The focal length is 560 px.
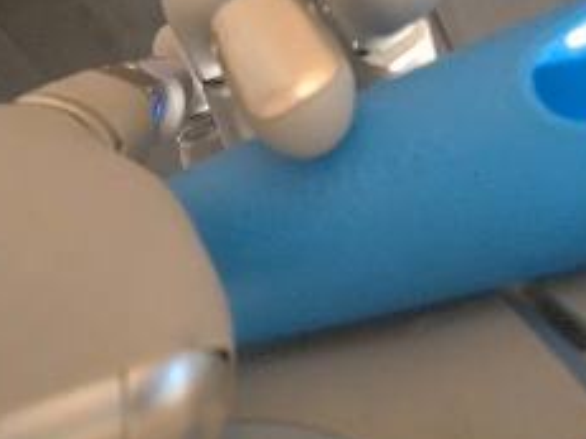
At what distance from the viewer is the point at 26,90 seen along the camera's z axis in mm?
579

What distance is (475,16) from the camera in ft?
1.704

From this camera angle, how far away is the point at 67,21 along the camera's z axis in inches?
20.89

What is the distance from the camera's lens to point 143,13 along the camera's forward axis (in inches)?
20.59

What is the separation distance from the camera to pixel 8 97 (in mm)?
585

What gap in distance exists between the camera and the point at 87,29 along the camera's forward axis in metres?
0.535
